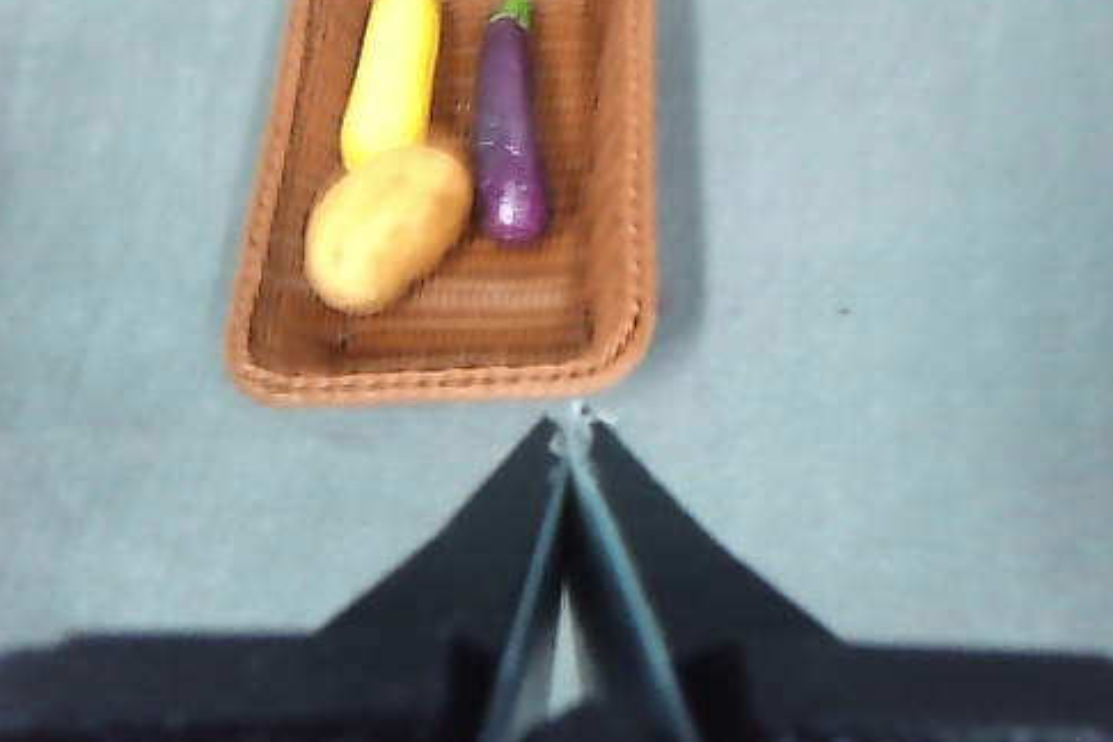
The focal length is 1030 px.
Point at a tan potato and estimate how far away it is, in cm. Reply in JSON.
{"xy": [385, 225], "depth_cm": 47.1}
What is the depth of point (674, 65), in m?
0.58
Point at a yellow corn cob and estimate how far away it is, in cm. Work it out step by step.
Location: (390, 58)
Opposite edges: (359, 53), (436, 69)
Apparent size = sqrt((436 - 359)^2 + (69 - 53)^2) = 79 px
Real size: about 4.0 cm
Depth = focal length * real size / apparent size = 1030 * 4.0 / 79 = 52.2 cm
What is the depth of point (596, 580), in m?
0.10
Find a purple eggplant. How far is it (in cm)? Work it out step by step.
Location: (507, 129)
Opposite edges: (474, 113), (534, 109)
Apparent size = sqrt((534 - 474)^2 + (113 - 109)^2) = 60 px
Real size: about 3.0 cm
Depth = focal length * real size / apparent size = 1030 * 3.0 / 60 = 51.5 cm
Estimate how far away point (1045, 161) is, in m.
0.52
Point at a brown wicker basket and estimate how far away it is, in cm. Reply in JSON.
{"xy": [610, 152], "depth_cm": 50.4}
